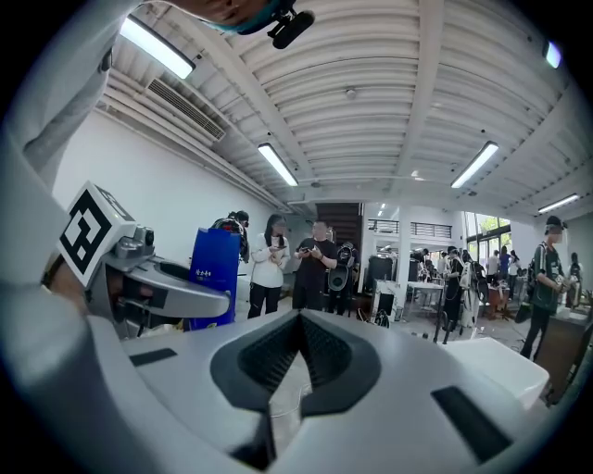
Query: how much further is point (384, 261) than point (400, 301) from the cam
A. 2.1 ft
B. 1.1 ft
Result: A. 2.1 ft
Query: Is point (404, 300) more distant from the camera than 20 ft?
A. No
B. Yes
Result: A. No
Query: Tell me the distance from the camera to point (339, 202).
A. 5.7 ft
B. 8.3 ft
C. 17.8 ft
D. 12.2 ft
Result: D. 12.2 ft
Query: What distance is point (319, 204) from the camera at?
A. 13.9 ft
B. 23.3 ft
C. 65.7 ft
D. 39.2 ft
Result: A. 13.9 ft
Query: Let me check the distance from point (400, 301) to point (384, 261).
A. 6.9 ft
B. 3.4 ft
Result: B. 3.4 ft
